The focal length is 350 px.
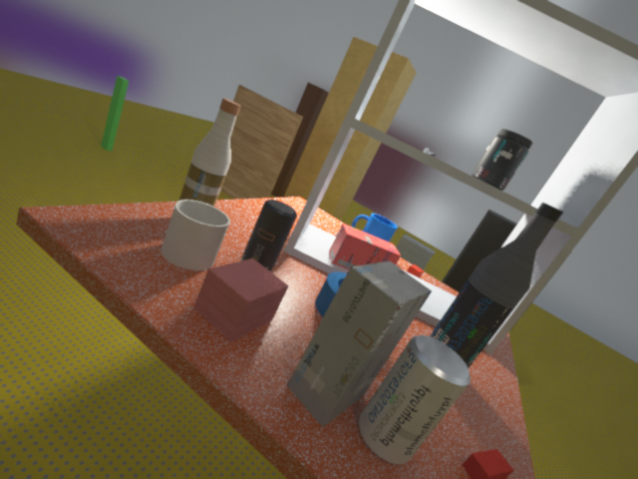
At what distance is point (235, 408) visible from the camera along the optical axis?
0.342m

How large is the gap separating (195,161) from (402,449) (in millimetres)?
496

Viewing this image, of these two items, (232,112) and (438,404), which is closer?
(438,404)

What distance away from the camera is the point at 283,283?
462 mm

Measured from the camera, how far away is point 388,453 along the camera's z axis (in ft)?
1.144

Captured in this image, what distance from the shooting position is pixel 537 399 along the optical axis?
7.159 feet

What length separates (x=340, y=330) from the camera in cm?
34.5

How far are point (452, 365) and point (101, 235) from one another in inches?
18.93

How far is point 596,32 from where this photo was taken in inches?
21.02

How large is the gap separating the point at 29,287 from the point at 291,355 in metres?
1.285

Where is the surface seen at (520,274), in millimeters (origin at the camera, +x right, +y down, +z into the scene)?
(287, 50, 490)

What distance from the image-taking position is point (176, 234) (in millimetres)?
489

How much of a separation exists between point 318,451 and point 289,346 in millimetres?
140

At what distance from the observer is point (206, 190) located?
582mm

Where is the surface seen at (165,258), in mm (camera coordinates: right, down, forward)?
(-224, 28, 505)

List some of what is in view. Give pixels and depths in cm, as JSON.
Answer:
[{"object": "jar", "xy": [502, 159], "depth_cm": 70.5}, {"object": "can", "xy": [413, 398], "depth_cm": 32.9}, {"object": "box", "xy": [360, 248], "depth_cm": 71.4}]

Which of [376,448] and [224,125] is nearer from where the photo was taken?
[376,448]

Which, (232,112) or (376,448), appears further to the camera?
(232,112)
